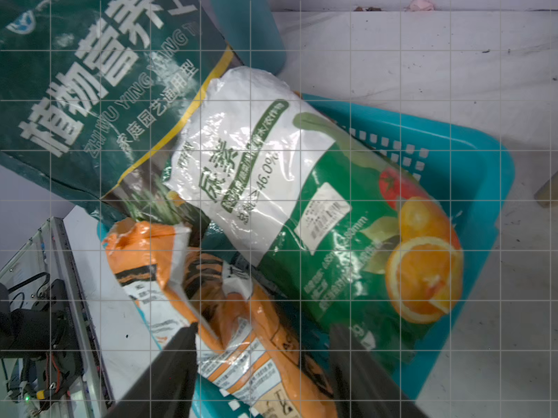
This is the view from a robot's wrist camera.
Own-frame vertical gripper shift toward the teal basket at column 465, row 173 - Up
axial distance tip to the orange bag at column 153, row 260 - 3 cm
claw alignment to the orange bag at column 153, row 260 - 5 cm to the left / 1 cm up
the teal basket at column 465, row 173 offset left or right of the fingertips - 15 cm to the right
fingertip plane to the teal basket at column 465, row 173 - 10 cm
